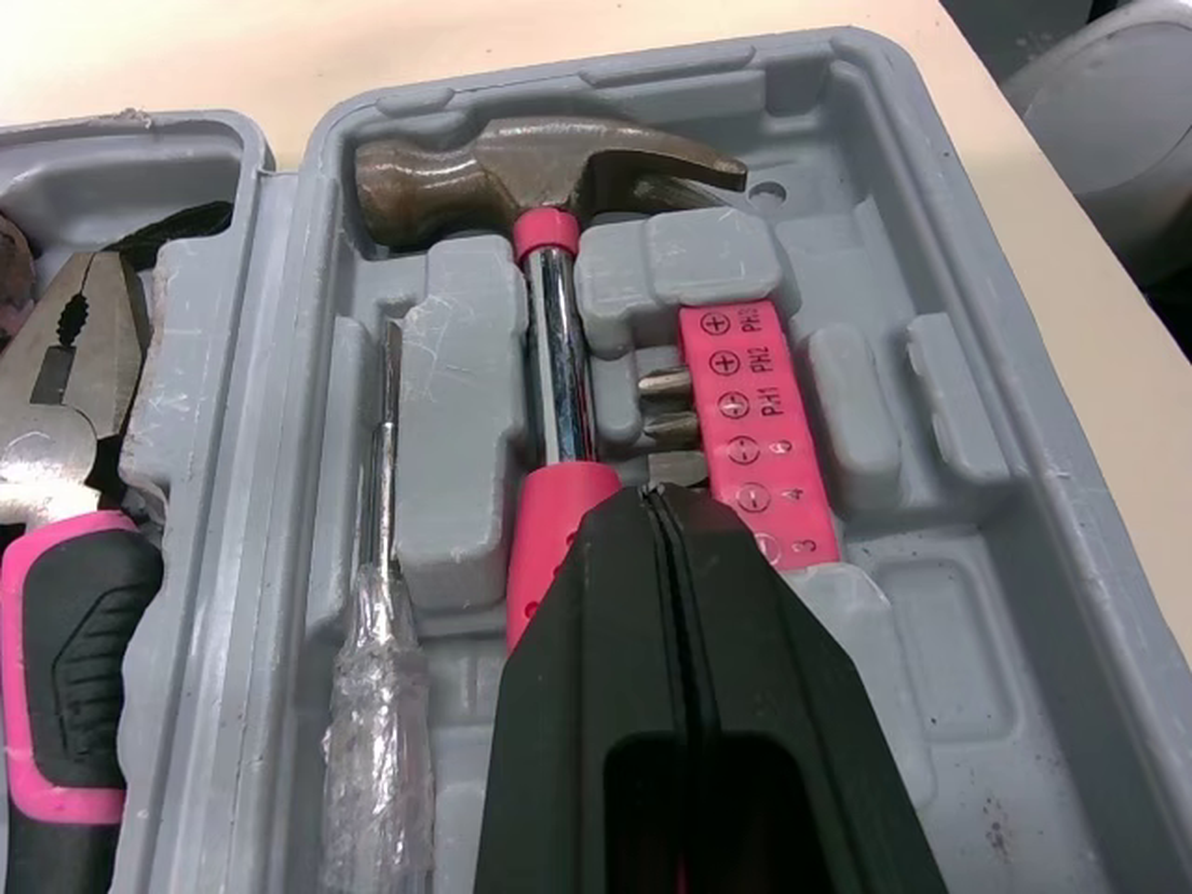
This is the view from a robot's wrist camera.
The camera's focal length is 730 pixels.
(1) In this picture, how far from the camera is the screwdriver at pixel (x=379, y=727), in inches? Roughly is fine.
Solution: roughly 4 in
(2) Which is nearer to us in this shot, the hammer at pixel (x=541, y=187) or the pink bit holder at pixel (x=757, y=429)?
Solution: the pink bit holder
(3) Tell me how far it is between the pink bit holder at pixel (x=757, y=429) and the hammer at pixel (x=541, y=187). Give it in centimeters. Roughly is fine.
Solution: roughly 6 cm
